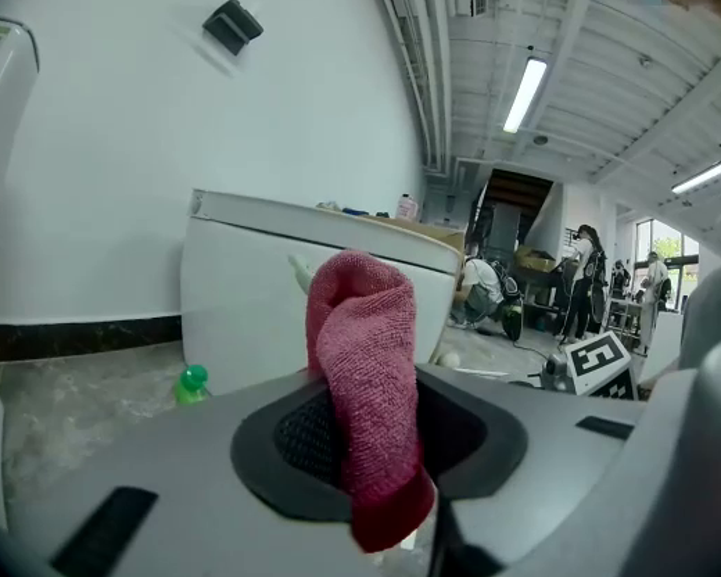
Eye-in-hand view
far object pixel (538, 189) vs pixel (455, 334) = Pixel (538, 189).
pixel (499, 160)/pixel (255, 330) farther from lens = Pixel (499, 160).
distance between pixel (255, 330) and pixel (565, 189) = 4.31 m.
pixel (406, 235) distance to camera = 0.27 m.
